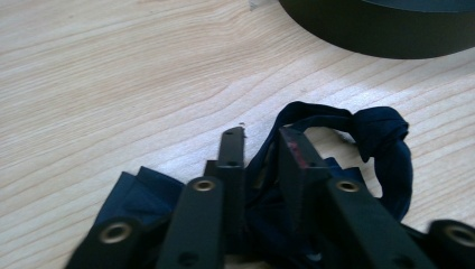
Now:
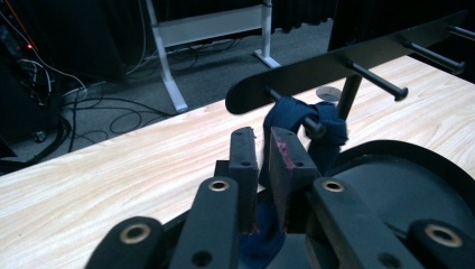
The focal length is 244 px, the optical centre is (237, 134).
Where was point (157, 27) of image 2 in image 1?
out of view
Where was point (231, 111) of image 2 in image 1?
moved
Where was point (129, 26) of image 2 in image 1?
out of view
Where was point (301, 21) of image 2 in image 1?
out of view
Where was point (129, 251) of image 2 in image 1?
on the gripper
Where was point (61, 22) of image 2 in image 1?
out of view
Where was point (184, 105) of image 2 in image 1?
out of view
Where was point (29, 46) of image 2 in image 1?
out of view
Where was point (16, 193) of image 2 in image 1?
out of view
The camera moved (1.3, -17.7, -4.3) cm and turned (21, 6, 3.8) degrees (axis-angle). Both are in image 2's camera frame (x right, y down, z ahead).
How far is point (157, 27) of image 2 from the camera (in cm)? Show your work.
Same point in image 1: out of view, so can't triangulate
Depth by eye ≈ 136.0 cm
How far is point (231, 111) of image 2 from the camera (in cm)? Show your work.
Same point in image 1: it moved, so can't triangulate
Depth by eye ≈ 13.2 cm
